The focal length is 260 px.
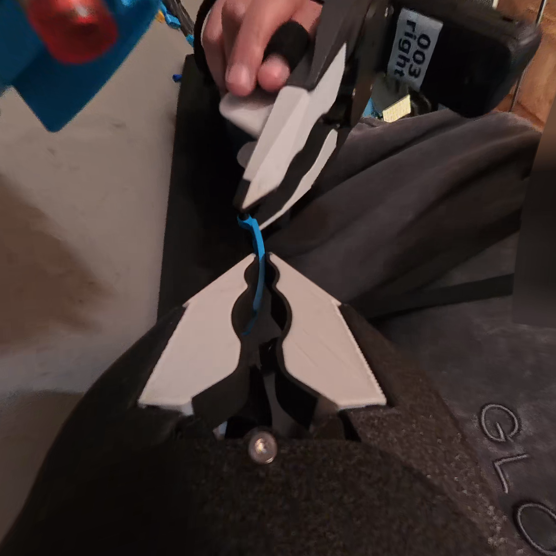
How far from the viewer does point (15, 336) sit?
95mm

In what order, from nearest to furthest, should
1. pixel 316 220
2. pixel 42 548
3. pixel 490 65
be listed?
pixel 42 548 < pixel 490 65 < pixel 316 220

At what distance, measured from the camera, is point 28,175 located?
11.8cm

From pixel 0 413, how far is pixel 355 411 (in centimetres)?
11.7

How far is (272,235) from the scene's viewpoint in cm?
30.1

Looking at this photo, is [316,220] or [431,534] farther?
[316,220]

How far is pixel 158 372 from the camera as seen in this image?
2.71 inches

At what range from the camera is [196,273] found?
18.3 cm

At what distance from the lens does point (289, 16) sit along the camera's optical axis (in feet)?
0.49

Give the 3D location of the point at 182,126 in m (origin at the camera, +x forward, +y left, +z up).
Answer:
(0.259, 0.098, 0.153)

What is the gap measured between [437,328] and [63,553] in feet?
0.74

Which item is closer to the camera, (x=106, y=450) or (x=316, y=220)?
(x=106, y=450)

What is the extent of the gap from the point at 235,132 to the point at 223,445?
0.37m

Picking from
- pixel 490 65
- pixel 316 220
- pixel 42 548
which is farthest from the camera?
pixel 316 220

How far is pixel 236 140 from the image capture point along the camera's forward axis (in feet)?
1.13

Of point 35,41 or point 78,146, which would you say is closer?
point 35,41

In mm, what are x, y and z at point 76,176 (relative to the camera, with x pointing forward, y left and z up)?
(142, 114, 57)

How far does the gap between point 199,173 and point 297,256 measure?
0.12 meters

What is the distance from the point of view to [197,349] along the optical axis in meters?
0.08

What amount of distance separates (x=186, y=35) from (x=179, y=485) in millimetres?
544

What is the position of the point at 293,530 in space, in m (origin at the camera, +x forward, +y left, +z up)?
(0.041, -0.002, -0.040)

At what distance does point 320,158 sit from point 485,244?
0.523ft

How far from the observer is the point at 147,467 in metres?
0.05
